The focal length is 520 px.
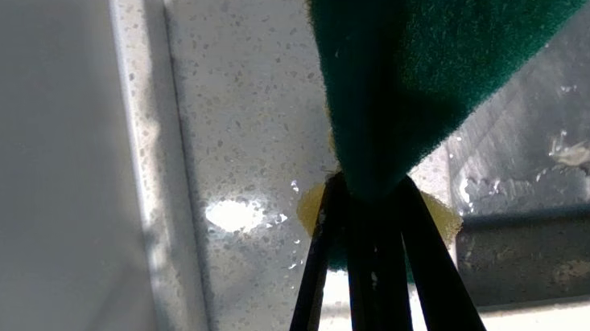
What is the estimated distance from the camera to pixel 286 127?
31.5 cm

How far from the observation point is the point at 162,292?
274 millimetres

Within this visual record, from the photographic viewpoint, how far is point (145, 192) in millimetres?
273

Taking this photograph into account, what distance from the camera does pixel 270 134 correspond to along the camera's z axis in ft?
1.04

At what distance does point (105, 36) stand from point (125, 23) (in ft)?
0.08

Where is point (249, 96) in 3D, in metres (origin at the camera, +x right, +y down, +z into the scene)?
(-0.027, -0.040, 0.315)

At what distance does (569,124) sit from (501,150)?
0.242 ft

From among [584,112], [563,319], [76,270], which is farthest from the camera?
[584,112]

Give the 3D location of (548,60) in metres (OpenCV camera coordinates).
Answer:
(0.251, -0.104, 0.516)

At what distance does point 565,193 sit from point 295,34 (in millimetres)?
357

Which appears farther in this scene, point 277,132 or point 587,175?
point 587,175

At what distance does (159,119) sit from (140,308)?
97 mm

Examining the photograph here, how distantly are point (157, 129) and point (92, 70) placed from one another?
0.05m

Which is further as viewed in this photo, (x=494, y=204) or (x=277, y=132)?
(x=494, y=204)

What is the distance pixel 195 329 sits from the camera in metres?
0.29

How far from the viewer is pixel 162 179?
0.28 metres

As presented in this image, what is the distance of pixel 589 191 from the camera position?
1.691ft

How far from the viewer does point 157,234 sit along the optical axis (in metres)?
0.27

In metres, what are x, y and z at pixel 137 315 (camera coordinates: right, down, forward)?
(-0.076, 0.072, 0.250)

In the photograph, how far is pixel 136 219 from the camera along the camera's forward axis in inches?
10.36

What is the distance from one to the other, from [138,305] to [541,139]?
0.42 meters

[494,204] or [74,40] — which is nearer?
[74,40]

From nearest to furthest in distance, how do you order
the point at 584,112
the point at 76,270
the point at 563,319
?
the point at 76,270, the point at 563,319, the point at 584,112
